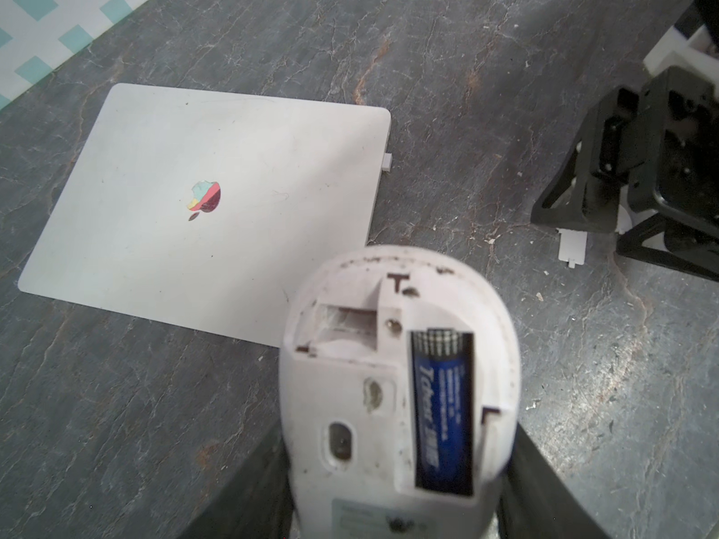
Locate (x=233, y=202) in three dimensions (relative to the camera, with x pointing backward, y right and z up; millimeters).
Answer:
(-284, -112, 57)

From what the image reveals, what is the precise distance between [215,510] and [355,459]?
1.16 inches

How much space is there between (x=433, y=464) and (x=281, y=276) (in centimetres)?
20.6

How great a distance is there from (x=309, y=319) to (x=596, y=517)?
239mm

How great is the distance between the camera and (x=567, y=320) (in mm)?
211

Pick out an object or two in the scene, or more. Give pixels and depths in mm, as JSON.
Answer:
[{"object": "wireless mouse receiver", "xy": [388, 162], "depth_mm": 266}, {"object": "white mouse", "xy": [366, 372], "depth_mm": 69}]

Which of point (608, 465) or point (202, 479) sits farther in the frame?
point (202, 479)

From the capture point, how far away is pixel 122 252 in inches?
11.81

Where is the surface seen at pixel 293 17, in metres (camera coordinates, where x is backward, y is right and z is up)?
(-0.346, -0.074, 0.269)

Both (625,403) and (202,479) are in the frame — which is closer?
(625,403)

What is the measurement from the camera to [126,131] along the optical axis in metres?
0.340

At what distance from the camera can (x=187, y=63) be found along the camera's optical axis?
357 mm

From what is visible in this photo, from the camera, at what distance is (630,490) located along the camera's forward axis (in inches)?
7.09

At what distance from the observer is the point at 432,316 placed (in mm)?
66

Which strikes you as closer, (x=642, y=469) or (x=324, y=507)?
(x=324, y=507)

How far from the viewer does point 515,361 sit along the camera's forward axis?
68 mm

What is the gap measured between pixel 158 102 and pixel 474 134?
0.334m

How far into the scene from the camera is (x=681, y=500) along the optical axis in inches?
6.81
